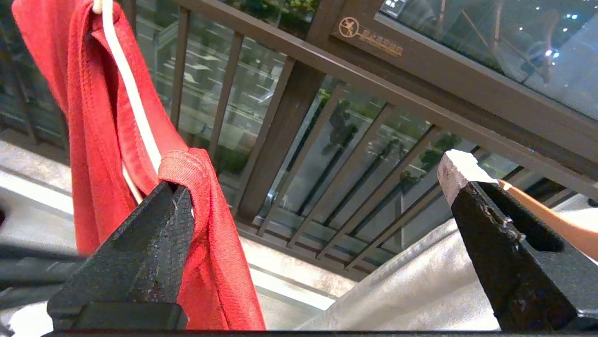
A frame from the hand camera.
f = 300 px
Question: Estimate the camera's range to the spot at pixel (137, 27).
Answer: About 70.0 cm from the camera.

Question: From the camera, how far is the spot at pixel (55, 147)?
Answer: 109.7 cm, roughly.

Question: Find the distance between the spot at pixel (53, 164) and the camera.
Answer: The spot at pixel (53, 164) sits about 108.9 cm away.

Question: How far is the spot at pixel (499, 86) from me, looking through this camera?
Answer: Close to 63.0 cm.

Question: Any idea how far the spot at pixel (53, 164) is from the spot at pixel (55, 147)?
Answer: My estimate is 6.4 cm.

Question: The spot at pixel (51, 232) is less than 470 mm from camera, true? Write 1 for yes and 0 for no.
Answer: 0

